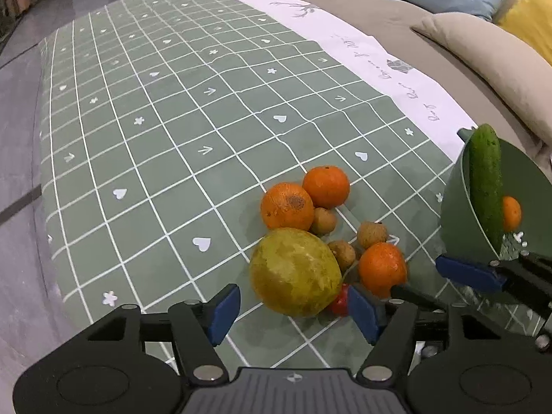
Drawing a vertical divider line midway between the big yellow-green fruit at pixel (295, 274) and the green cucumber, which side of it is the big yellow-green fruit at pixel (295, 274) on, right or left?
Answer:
left
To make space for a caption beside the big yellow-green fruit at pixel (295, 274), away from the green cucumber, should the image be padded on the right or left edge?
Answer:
left
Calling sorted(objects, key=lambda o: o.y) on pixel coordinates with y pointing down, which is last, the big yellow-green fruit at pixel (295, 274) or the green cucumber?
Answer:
the big yellow-green fruit
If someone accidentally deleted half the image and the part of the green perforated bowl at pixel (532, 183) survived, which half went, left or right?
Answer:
left
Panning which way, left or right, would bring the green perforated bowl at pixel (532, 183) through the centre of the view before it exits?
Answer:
right
